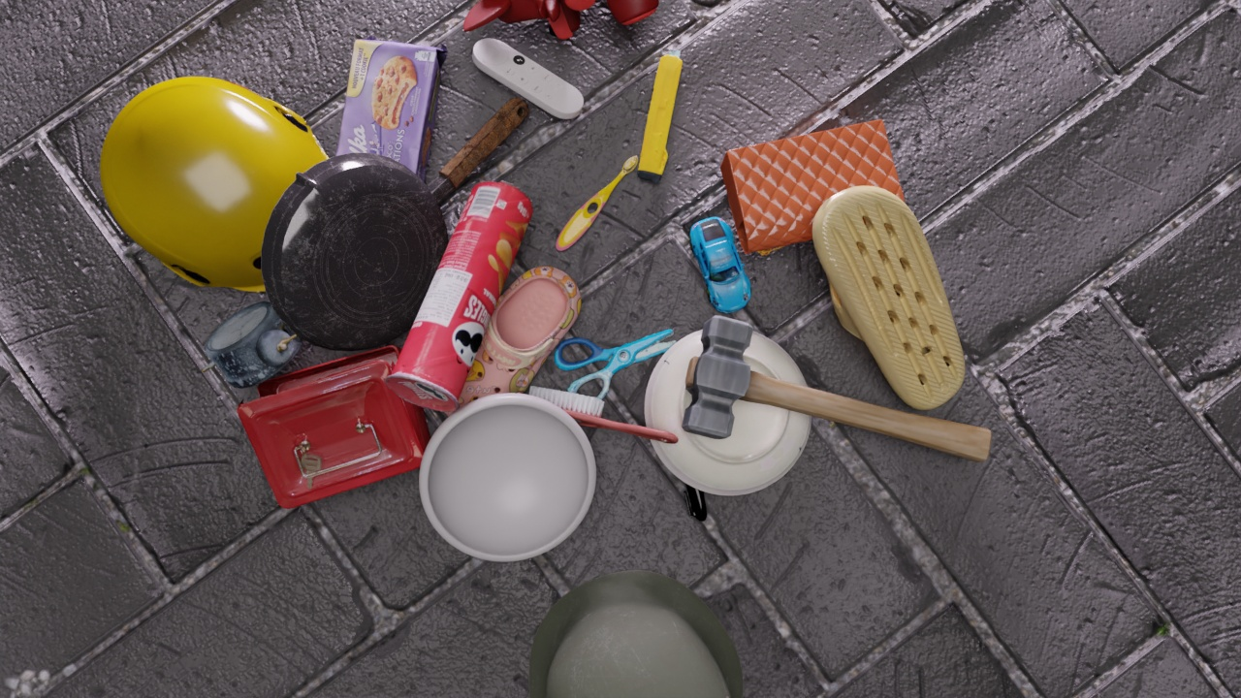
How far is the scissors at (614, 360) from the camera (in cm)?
96.3
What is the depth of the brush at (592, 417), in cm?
92.8
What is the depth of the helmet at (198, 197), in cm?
88.5
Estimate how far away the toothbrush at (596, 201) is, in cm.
97.2
